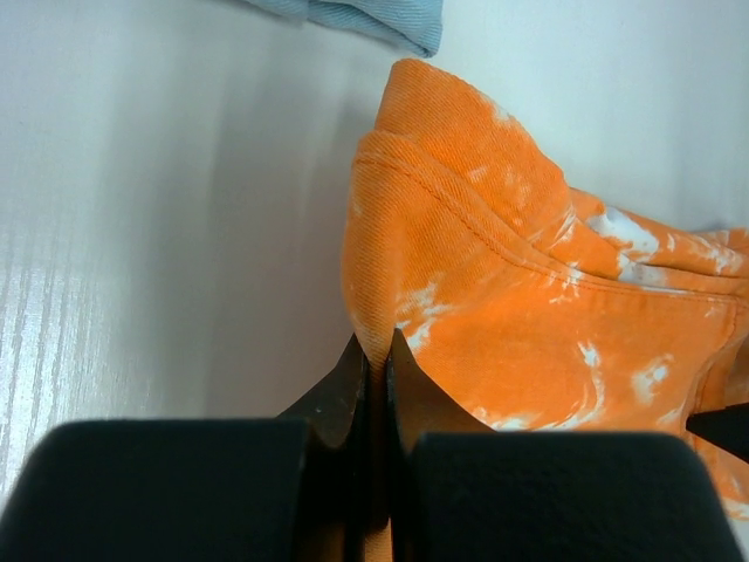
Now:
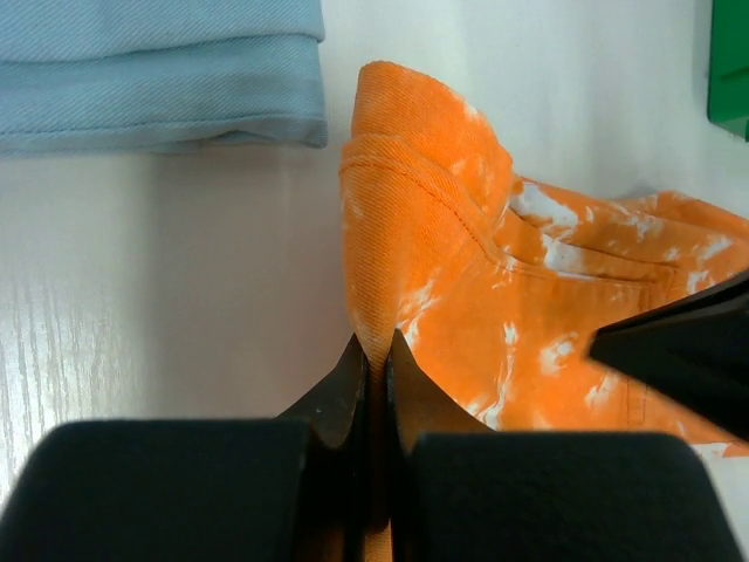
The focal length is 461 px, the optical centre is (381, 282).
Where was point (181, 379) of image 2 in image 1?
[235, 278]
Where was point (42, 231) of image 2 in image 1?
[117, 59]
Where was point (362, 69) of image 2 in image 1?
moved
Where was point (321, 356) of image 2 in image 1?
hidden
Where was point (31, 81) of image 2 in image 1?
out of view
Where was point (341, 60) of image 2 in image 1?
out of view
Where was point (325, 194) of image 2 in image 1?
hidden
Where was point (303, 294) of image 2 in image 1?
hidden
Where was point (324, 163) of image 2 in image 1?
hidden
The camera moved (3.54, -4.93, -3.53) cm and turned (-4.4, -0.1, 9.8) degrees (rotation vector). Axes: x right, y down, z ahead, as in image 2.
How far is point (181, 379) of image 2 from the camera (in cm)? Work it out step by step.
In image 1: (235, 278)
Lens distortion: small
Corrected for the turn = (235, 278) rotated by (4.4, 0.1, -9.8) degrees = (234, 268)
Disparity in y = 268 - 379 = -111 px
Pixels from centre = 268 - 282 = -14 px
Depth = (focal length · move down - pixels from centre · move ahead) / disparity = (461 · (-4.93) - (-14) · (-3.53)) / (-111) = (-2272.73 - 49.42) / (-111) = -2322.15 / (-111) = 20.9 cm
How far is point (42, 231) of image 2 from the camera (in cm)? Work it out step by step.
In image 1: (117, 59)
Lens distortion: small
Corrected for the turn = (117, 59) rotated by (4.4, 0.1, -9.8) degrees = (70, 65)
Disparity in y = 65 - 231 = -166 px
Pixels from centre = 65 - 282 = -217 px
Depth = (focal length · move down - pixels from centre · move ahead) / disparity = (461 · (-4.93) - (-217) · (-3.53)) / (-166) = (-2272.73 - 766.01) / (-166) = -3038.74 / (-166) = 18.3 cm
